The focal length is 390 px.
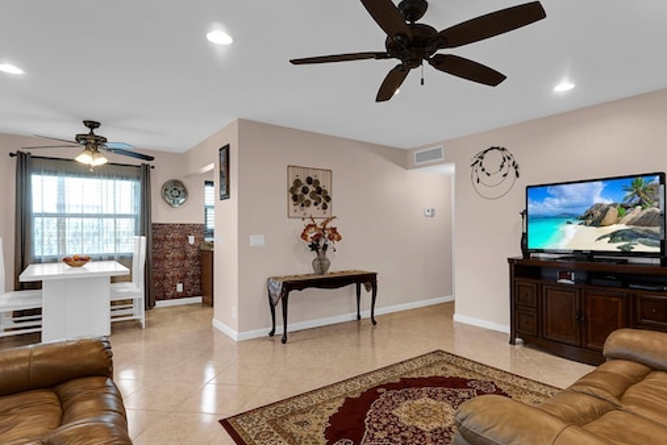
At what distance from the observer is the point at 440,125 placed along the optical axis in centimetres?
467

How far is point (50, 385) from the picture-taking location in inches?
80.8

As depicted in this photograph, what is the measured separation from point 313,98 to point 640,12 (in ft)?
8.42

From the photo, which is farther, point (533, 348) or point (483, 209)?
point (483, 209)

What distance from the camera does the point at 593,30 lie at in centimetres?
241

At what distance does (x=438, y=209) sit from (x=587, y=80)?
3361 millimetres

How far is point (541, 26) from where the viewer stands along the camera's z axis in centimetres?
238

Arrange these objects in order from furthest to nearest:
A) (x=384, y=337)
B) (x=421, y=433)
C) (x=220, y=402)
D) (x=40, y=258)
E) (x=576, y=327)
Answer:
(x=40, y=258) > (x=384, y=337) > (x=576, y=327) > (x=220, y=402) > (x=421, y=433)

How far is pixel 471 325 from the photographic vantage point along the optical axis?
15.8ft

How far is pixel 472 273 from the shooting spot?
194 inches

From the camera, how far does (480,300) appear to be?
4.79 m

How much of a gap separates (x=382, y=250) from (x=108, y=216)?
410cm

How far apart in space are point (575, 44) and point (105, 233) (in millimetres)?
6290

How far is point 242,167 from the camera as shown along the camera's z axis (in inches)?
177

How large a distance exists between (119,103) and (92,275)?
1888 mm

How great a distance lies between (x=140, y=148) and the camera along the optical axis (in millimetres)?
6230

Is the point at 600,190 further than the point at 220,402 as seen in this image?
Yes

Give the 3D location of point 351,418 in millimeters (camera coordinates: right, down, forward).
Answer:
(131, 1304, 2545)

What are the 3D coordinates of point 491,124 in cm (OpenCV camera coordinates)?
(192, -118, 456)

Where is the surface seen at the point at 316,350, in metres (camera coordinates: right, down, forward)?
(-0.16, 1.33, 4.00)

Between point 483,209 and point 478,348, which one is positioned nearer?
point 478,348

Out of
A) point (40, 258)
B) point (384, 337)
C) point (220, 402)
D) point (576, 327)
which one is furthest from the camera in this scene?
point (40, 258)

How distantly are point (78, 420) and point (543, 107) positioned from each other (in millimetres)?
4413
